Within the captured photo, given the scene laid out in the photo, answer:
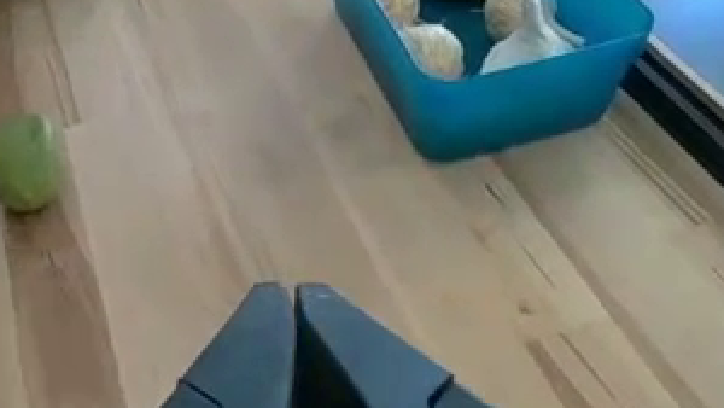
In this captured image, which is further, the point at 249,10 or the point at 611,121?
the point at 249,10

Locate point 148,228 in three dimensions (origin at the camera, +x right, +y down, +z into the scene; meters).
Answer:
(-0.114, 0.013, 0.407)

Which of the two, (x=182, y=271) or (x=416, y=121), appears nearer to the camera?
(x=182, y=271)

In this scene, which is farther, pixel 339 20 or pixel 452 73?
pixel 339 20

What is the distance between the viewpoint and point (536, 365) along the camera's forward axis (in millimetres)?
365

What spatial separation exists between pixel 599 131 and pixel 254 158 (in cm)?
19.2

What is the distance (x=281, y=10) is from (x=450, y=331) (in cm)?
26.5

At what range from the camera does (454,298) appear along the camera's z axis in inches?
15.21

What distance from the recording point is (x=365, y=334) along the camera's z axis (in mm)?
87

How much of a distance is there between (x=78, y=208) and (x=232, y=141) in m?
0.097

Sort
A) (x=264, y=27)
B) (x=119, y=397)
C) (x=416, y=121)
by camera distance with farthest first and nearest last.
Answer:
(x=264, y=27)
(x=416, y=121)
(x=119, y=397)

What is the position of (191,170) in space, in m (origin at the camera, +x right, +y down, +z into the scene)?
(-0.097, -0.019, 0.436)

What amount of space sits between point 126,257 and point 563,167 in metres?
0.237

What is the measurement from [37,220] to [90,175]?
0.041 meters

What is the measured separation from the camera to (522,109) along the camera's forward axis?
423 mm

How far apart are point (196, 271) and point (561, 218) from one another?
0.612 feet

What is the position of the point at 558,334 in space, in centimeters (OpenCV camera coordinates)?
(8.7, 5.9, 37.6)

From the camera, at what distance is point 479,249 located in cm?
40.5

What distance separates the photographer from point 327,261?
0.397 metres

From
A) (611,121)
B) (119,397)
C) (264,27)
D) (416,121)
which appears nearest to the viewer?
(119,397)

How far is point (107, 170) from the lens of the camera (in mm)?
434

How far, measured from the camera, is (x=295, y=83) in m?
0.484

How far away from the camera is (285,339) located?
84 mm
